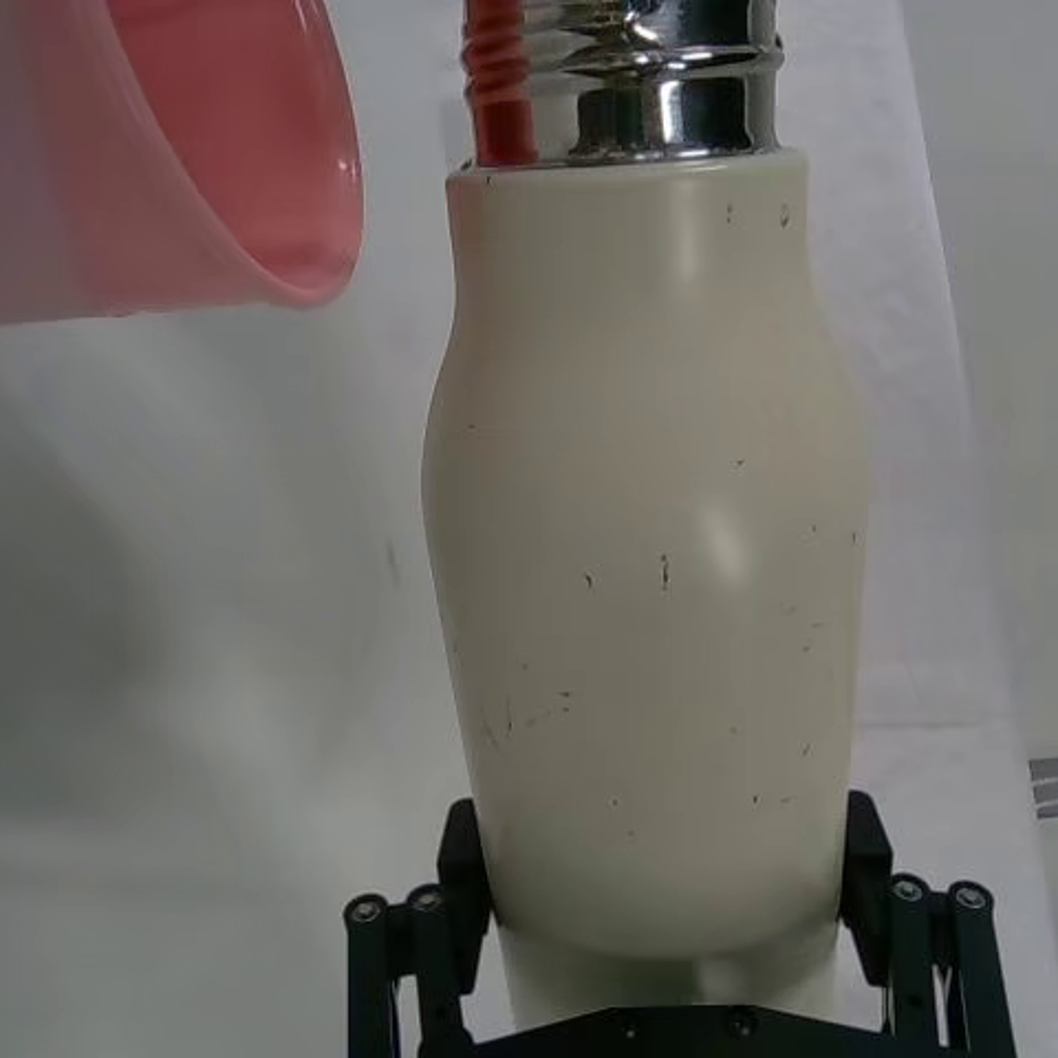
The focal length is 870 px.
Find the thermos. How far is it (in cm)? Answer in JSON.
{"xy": [655, 574], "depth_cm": 11.7}
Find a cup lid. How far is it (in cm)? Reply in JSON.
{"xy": [126, 155], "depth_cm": 8.7}
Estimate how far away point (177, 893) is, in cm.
19.2
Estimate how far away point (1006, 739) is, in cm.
51.4
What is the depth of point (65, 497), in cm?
17.6
